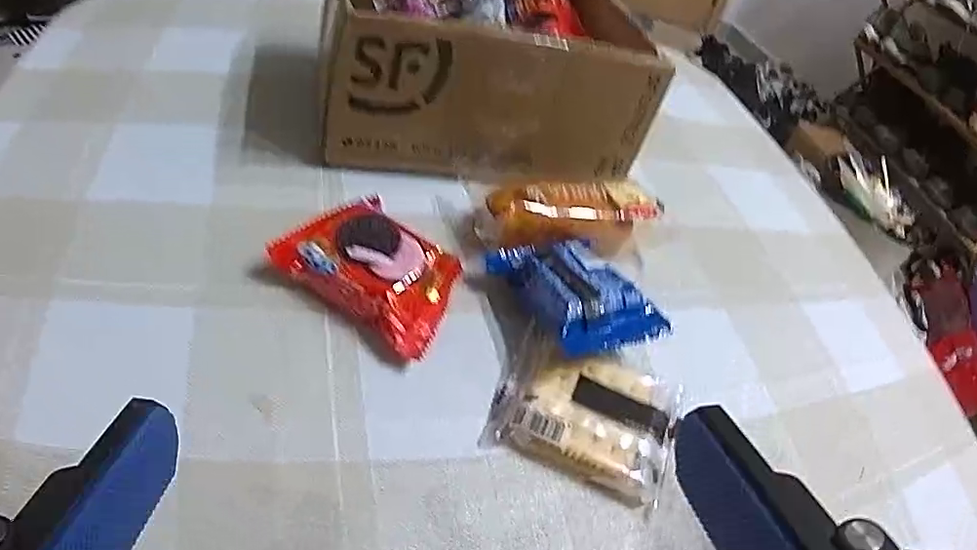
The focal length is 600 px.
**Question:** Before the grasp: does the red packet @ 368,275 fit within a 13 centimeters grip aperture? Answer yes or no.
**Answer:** yes

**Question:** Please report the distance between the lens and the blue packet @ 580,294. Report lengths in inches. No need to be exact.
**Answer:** approximately 11 inches

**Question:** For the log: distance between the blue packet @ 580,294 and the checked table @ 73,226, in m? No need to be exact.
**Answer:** approximately 0.26 meters

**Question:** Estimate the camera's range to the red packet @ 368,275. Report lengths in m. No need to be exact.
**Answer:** approximately 0.27 meters

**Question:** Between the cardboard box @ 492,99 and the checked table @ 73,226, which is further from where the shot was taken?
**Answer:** the cardboard box

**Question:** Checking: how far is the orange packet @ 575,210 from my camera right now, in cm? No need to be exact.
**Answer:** approximately 33 centimeters

